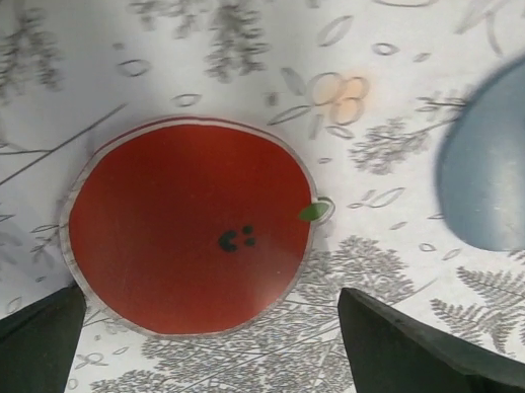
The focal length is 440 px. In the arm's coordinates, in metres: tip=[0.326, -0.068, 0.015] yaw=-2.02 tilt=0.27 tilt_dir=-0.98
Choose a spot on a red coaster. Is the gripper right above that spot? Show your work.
Red coaster: at (188, 235)
Spot straight below the gripper: (207, 288)
Offset right in the picture ≈ -0.007 m
Offset up in the picture ≈ 0.023 m
Picture right, in the arm's axes = (cos(yaw), sin(yaw)) = (cos(-2.02), sin(-2.02)) = (-0.434, -0.901)
Picture up, in the arm's axes = (-sin(yaw), cos(yaw)) = (0.901, -0.434)
Move = offset right * picture right + offset up * picture up = -0.007 * (-0.434, -0.901) + 0.023 * (0.901, -0.434) = (0.024, -0.004) m
Target = tip + move = (0.326, -0.068) + (0.024, -0.004) = (0.350, -0.072) m
Length of the move = sqrt(0.024^2 + (-0.004)^2) = 0.024 m
Lined up (within 0.02 m)? 0.024 >= 0.02, so no
